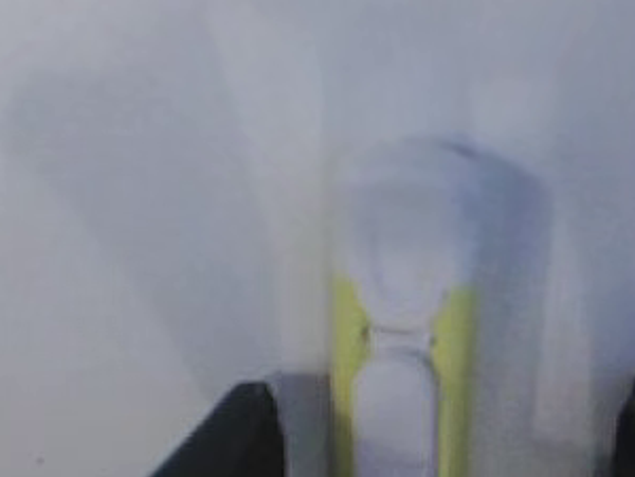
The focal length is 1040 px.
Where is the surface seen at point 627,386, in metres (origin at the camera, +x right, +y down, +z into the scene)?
(0.035, 0.017, 0.116)

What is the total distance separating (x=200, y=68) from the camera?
11.4cm

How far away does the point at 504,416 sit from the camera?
4.74 inches

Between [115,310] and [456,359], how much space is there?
0.043 m

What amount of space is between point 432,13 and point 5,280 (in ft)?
0.197

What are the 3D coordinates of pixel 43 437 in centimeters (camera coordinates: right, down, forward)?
(-3.3, 2.4, 13.6)

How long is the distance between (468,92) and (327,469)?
5.0 cm

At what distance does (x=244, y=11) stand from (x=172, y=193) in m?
0.023

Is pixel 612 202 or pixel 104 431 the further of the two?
pixel 104 431

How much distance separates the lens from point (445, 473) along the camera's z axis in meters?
0.112

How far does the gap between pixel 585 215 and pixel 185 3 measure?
0.048 metres

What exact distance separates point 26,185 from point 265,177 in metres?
0.028

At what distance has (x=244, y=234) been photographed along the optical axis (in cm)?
12.0

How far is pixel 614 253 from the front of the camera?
110 mm

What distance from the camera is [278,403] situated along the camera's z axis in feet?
0.415

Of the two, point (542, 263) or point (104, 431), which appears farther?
point (104, 431)

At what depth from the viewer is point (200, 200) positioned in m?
0.119

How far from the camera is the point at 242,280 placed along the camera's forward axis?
0.122 meters

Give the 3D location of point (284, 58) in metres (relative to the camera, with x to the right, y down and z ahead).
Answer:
(-0.003, -0.019, 0.111)

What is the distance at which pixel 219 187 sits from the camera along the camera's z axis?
11.8 cm
